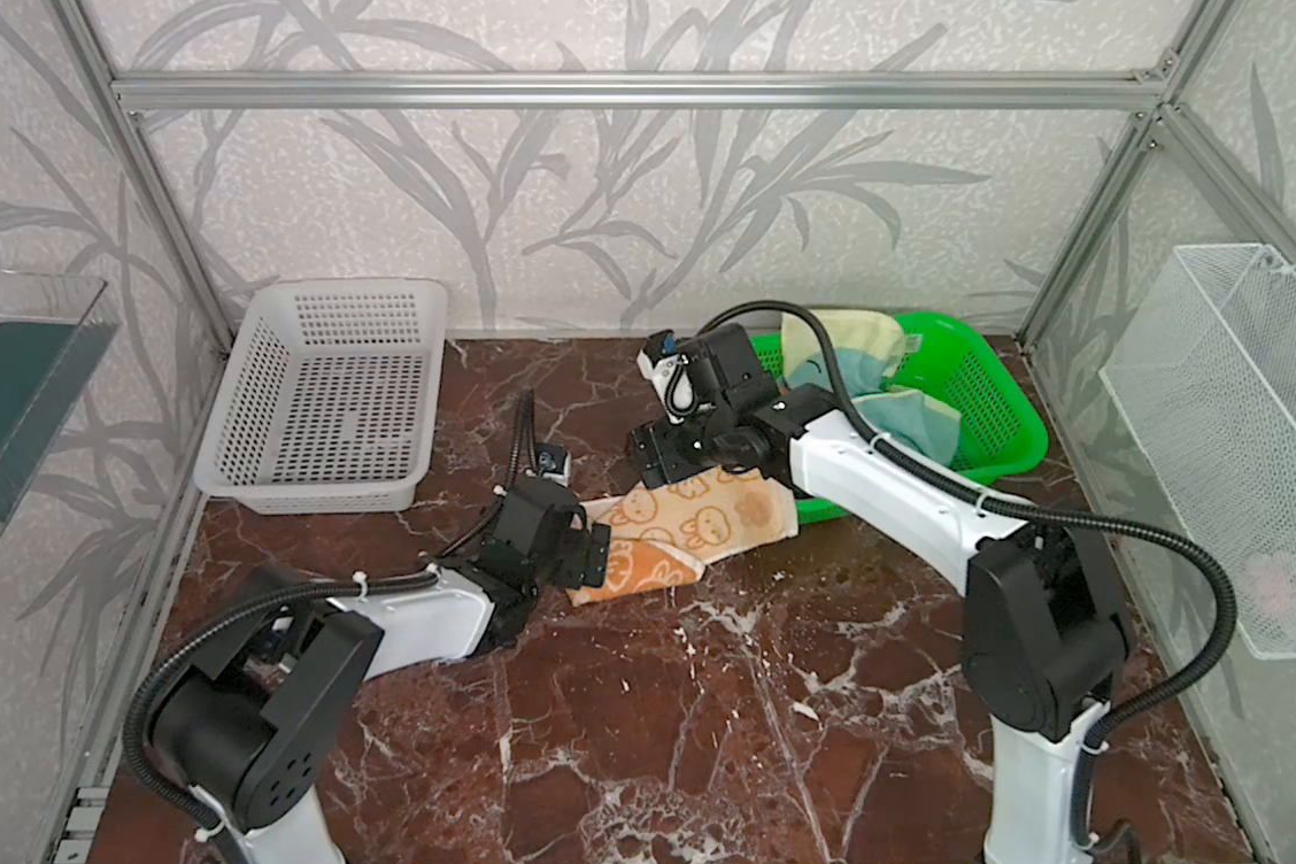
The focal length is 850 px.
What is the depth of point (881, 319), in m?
1.123
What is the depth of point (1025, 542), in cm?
55.1
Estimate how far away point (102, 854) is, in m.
0.811
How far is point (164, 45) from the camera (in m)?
0.944
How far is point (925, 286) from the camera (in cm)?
122.5
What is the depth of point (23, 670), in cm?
85.2
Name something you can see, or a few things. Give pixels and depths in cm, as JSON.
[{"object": "pink object in wire basket", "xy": [1274, 588], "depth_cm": 76.9}, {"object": "white plastic basket", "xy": [330, 405], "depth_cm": 115.6}]
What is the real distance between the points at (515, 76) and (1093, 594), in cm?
78.1
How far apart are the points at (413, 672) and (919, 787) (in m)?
0.535
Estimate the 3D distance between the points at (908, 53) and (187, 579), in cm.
103.3
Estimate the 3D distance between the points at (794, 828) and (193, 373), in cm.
97.7
